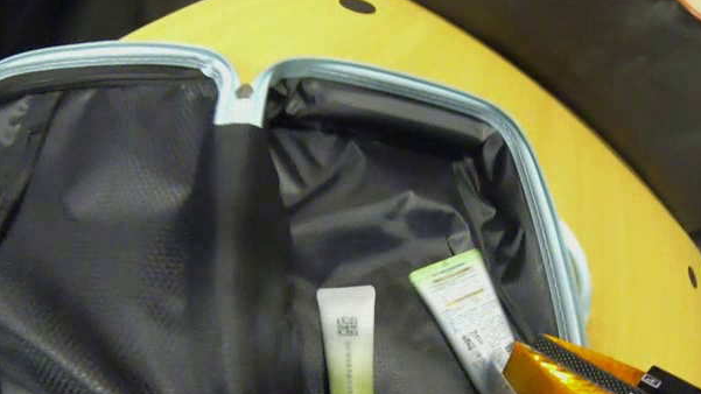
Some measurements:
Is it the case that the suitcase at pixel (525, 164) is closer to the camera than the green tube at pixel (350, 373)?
No
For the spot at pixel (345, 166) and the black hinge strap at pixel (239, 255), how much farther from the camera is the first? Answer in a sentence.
Relative to the camera, the spot at pixel (345, 166) is deeper than the black hinge strap at pixel (239, 255) by 12.1cm.
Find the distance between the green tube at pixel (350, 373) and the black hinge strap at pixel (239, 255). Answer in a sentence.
From the green tube at pixel (350, 373) to the black hinge strap at pixel (239, 255) it is 10.9cm.
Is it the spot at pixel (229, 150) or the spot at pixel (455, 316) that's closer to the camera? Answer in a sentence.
For the spot at pixel (229, 150) versus the spot at pixel (455, 316), closer to the camera is the spot at pixel (229, 150).
